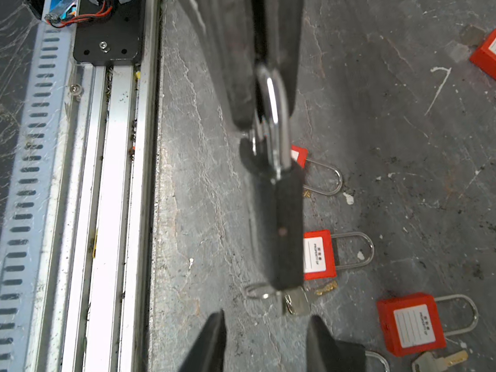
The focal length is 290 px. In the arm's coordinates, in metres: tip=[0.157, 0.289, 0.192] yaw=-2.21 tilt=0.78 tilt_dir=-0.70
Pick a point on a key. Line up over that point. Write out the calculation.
Key: pixel (428, 367)
Going straight down, the gripper lands at: (251, 284)
Offset right in the picture ≈ 0.156 m
Offset up in the picture ≈ -0.066 m
Picture right, in the arm's axes = (cos(yaw), sin(yaw)) = (cos(-2.21), sin(-2.21)) = (-0.597, -0.803)
Picture up, in the arm's axes = (-sin(yaw), cos(yaw)) = (0.803, -0.597)
Move = offset right × picture right + offset up × picture up = 0.156 × (-0.597, -0.803) + (-0.066) × (0.803, -0.597) = (-0.146, -0.086) m
Target = tip + move = (0.157, 0.289) + (-0.146, -0.086) = (0.011, 0.203) m
Distance to move = √((-0.146)² + (-0.086)²) = 0.169 m
Lined up before moving (within 0.02 m)? 0.169 ≥ 0.02, so no
